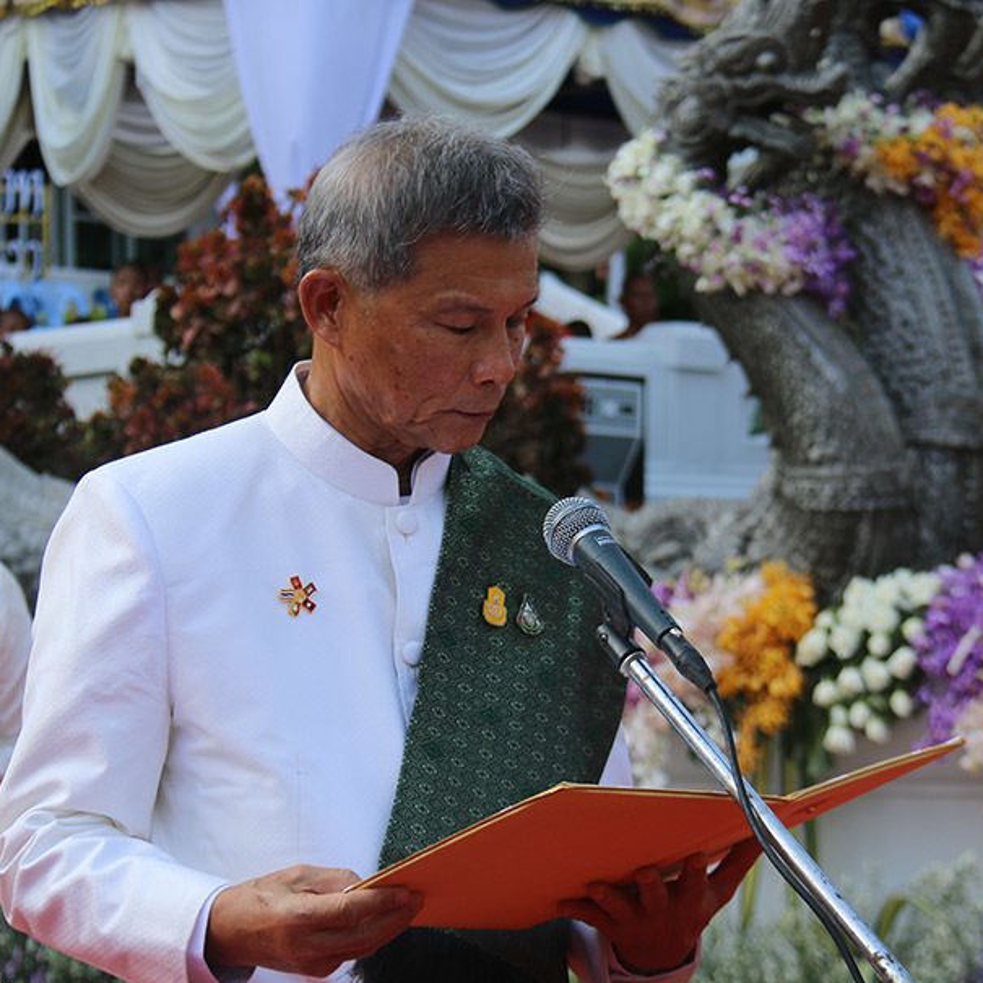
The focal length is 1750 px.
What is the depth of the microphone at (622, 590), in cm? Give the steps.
Edge pixels: (546, 514), (715, 684)
True span across the view ~ 22.4 cm
Apparent span = sqrt((715 - 546)**2 + (684 - 514)**2) = 240 px
Depth = focal length * true span / apparent span = 1750 * 22.4 / 240 = 163.3 cm
